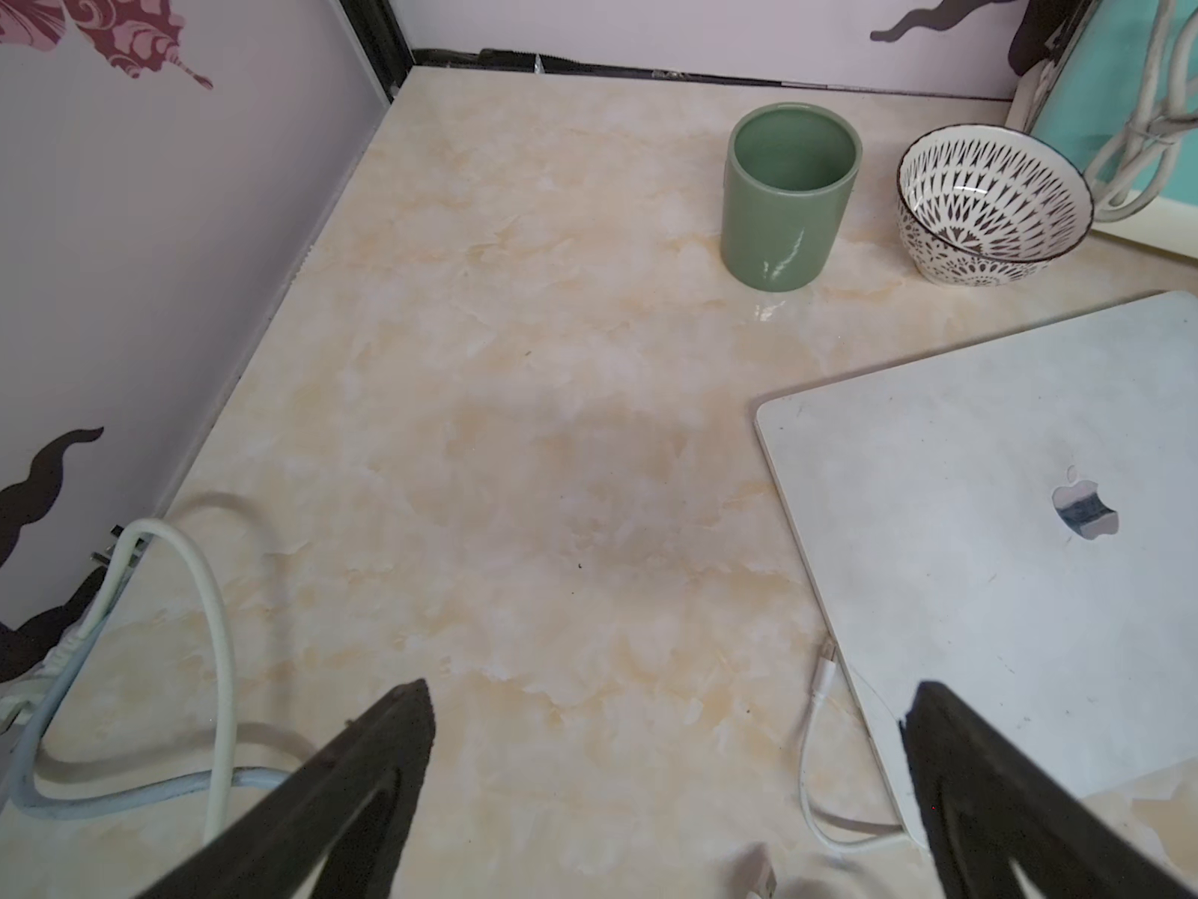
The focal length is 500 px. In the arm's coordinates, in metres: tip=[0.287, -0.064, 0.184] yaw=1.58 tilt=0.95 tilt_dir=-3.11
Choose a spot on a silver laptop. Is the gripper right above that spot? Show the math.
Silver laptop: at (1082, 526)
Going straight down, the gripper lands at: (671, 717)
Gap right in the image ≈ 0.218 m
Gap up in the image ≈ 0.082 m
Image right, in the arm's axes = (cos(yaw), sin(yaw)) = (cos(1.58), sin(1.58)) = (-0.009, 1.000)
Image up, in the arm's axes = (-sin(yaw), cos(yaw)) = (-1.000, -0.009)
Move = gap right × image right + gap up × image up = 0.218 × (-0.009, 1.000) + 0.082 × (-1.000, -0.009) = (-0.084, 0.217) m
Goal = tip + move = (0.287, -0.064) + (-0.084, 0.217) = (0.203, 0.153) m
Length of the move = √((-0.084)² + 0.217²) = 0.233 m
Lined up (within 0.02 m)? 0.233 ≥ 0.02, so no
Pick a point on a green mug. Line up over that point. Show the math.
Green mug: at (792, 157)
Going straight down, the gripper lands at: (671, 717)
Gap right in the image ≈ 0.087 m
Gap up in the image ≈ 0.310 m
Image right, in the arm's axes = (cos(yaw), sin(yaw)) = (cos(1.58), sin(1.58)) = (-0.009, 1.000)
Image up, in the arm's axes = (-sin(yaw), cos(yaw)) = (-1.000, -0.009)
Move = gap right × image right + gap up × image up = 0.087 × (-0.009, 1.000) + 0.310 × (-1.000, -0.009) = (-0.311, 0.084) m
Goal = tip + move = (0.287, -0.064) + (-0.311, 0.084) = (-0.024, 0.020) m
Length of the move = √((-0.311)² + 0.084²) = 0.322 m
Lined up before the move (within 0.02 m)? 0.322 ≥ 0.02, so no
